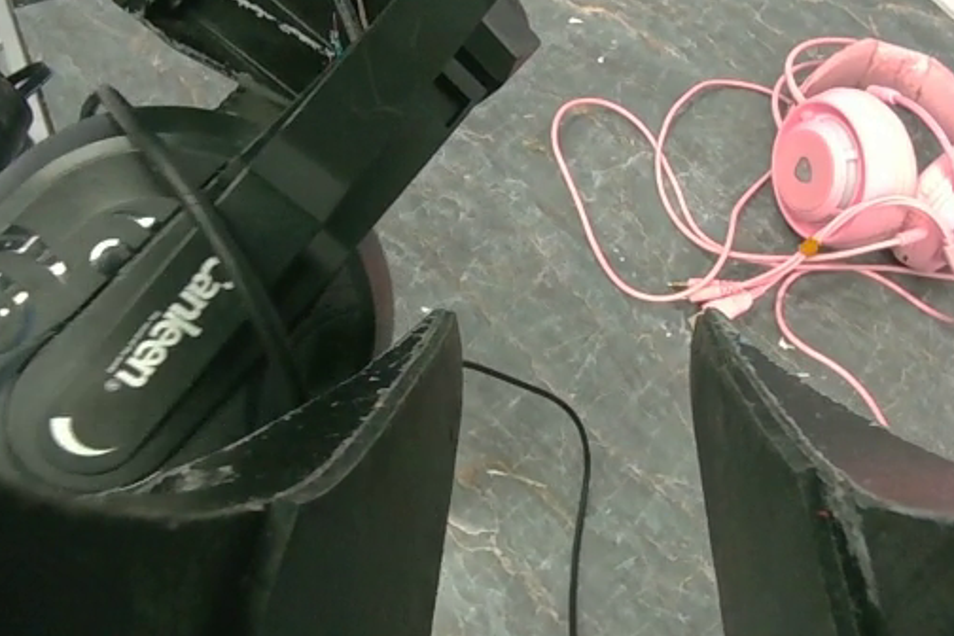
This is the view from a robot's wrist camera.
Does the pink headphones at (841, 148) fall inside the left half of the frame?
No
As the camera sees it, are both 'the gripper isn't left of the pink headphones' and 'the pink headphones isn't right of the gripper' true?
No
